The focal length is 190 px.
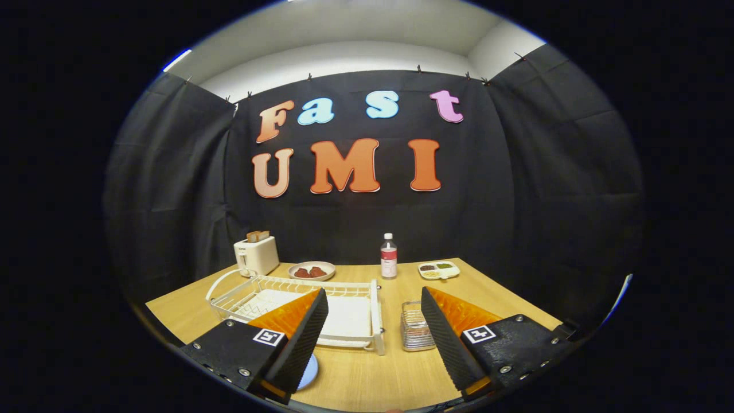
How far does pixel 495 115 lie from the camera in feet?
2.45

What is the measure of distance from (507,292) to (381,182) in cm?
73.3

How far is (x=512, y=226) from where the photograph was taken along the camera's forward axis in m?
0.78

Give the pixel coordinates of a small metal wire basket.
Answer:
[416, 327]

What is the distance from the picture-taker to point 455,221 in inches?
33.90

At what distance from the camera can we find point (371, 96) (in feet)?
2.77

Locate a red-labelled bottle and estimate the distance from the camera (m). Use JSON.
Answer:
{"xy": [389, 256], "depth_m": 0.638}

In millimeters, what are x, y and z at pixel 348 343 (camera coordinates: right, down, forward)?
(-47, 289, 280)

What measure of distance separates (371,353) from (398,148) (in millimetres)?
903

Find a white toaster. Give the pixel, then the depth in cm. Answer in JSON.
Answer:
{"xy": [256, 254], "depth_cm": 62.6}

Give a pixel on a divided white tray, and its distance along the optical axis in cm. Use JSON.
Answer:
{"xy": [439, 269], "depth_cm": 65.1}

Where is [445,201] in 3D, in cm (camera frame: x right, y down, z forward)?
(34.7, -6.9, 85.9)

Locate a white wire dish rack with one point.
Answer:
(347, 316)

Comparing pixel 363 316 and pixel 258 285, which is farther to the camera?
pixel 258 285

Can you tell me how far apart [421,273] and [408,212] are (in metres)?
0.35

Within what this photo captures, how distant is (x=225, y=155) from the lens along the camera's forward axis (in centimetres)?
91.5

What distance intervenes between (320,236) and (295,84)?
114.1cm

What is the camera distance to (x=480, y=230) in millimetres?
835

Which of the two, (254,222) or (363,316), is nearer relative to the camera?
(363,316)

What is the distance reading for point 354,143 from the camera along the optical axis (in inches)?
34.29

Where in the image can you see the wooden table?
[367,373]

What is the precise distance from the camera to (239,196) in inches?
36.97

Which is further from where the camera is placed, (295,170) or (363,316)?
(295,170)
